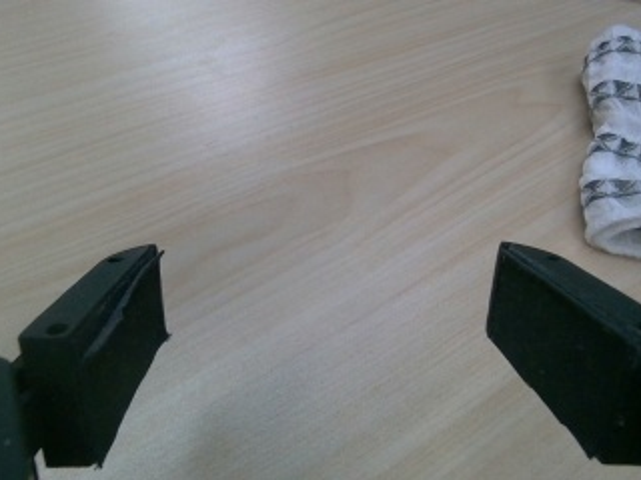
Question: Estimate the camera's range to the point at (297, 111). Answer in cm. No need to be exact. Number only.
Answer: 23

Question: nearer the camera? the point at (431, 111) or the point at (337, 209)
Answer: point at (337, 209)

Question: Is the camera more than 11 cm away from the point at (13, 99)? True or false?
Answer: true

